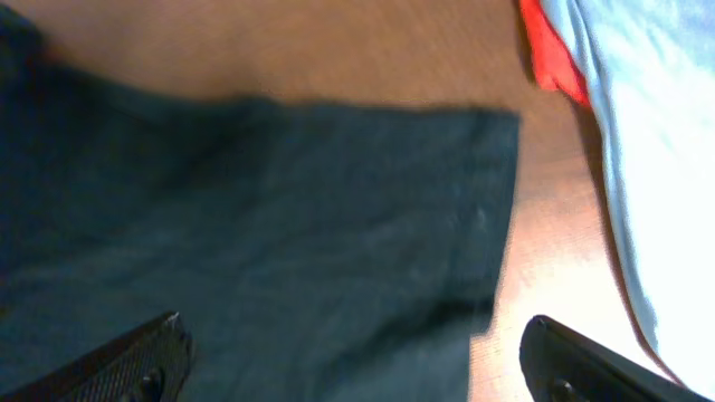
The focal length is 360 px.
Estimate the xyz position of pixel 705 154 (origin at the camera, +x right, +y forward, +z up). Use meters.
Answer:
(0.224, 0.229, 0.029)

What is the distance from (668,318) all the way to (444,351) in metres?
0.144

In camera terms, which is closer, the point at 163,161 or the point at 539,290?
the point at 539,290

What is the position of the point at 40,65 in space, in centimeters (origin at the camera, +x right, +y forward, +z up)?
(-24.1, 27.6, 10.3)

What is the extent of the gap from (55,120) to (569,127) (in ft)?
1.231

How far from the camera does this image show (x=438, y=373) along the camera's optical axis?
0.249 m

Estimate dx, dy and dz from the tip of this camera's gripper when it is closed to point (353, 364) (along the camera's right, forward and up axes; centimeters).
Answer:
(0.0, 15.9, -8.1)

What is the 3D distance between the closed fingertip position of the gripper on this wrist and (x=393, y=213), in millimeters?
163

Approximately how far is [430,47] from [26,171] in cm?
31.7

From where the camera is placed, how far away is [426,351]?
0.818 ft

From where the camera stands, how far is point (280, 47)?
26.3cm

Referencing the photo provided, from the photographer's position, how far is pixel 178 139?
0.267m

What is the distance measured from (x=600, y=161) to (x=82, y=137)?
1.228ft

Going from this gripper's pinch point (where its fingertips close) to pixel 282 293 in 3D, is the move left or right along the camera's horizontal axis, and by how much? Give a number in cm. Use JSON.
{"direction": "left", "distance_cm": 5.1}

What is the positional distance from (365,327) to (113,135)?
0.770 ft

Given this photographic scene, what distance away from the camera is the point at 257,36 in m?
0.265

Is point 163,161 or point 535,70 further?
point 163,161

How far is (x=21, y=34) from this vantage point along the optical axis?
274 mm

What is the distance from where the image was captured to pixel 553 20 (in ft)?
0.755

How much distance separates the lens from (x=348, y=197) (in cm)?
25.7

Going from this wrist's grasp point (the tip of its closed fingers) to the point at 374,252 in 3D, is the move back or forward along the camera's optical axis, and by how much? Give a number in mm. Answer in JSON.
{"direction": "forward", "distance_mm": 160}

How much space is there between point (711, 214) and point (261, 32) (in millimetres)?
326

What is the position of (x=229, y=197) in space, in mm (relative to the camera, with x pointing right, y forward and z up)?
(-91, 264, 2)

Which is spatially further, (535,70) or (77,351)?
(77,351)

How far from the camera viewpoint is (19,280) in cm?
27.4
